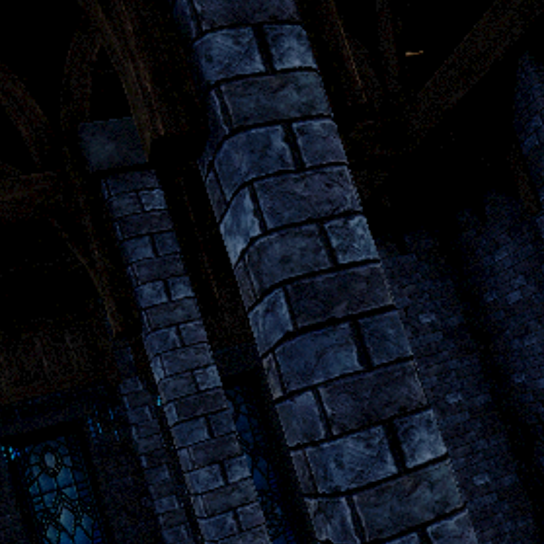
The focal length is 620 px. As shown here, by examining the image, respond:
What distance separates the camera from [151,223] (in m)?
5.56

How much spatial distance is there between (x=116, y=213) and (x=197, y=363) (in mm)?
1466

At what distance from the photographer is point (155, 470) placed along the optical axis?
927cm

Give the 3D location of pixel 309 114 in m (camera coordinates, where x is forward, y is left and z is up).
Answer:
(2.63, -0.14, 0.59)

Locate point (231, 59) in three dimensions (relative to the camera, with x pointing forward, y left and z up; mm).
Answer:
(2608, 161, 785)

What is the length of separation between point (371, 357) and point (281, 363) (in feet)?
1.15

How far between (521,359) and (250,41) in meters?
9.72

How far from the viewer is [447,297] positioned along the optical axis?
39.1 feet

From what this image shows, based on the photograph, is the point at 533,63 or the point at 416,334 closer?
the point at 533,63

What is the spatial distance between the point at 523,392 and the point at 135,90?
1018 cm

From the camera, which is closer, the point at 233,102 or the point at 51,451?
the point at 233,102

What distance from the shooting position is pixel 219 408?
5.18 meters

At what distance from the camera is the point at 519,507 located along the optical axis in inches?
429

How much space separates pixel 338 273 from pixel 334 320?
0.19 meters

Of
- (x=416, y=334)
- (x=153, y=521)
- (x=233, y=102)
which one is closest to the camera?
(x=233, y=102)

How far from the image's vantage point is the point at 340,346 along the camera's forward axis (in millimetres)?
2335

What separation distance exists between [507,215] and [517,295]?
134cm

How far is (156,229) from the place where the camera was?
219 inches

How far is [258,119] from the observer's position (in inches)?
101

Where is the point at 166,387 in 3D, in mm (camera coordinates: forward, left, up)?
(5163, 893, -989)

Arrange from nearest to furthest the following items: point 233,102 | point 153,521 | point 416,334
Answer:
point 233,102 → point 153,521 → point 416,334

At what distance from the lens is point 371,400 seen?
229 cm
